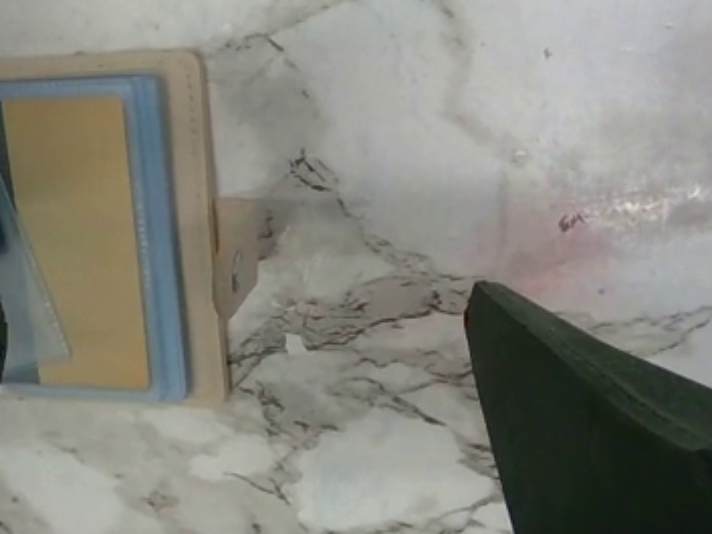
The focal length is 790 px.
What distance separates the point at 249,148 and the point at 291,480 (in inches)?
4.06

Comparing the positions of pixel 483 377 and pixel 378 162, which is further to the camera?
pixel 378 162

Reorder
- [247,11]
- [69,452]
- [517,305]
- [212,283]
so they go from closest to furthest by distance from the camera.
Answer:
[517,305] < [247,11] < [212,283] < [69,452]

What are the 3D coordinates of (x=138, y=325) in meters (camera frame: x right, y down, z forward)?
(-0.062, 0.017, 0.223)

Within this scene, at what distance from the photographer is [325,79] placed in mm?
205

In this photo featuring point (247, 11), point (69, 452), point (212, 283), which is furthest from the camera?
point (69, 452)

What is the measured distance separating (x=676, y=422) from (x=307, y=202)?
14.1cm

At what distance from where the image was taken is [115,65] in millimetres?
204

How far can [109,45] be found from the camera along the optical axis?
0.673 feet

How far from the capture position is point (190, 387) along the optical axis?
232 millimetres

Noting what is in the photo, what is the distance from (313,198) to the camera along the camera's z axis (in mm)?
216

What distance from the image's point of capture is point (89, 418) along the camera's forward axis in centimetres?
24.3

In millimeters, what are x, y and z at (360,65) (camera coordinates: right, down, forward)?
(1, -52, 204)

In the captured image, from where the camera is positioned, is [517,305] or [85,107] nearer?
[517,305]

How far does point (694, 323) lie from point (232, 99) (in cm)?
13.6

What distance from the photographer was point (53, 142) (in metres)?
0.207

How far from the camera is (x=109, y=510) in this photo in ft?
0.835

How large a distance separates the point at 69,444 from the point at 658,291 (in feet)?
0.589

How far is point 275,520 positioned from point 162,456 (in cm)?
4.0

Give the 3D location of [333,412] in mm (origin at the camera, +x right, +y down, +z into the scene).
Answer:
(-7, 42, 237)

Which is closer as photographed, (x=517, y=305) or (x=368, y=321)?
(x=517, y=305)

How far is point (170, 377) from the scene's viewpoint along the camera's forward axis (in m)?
0.228
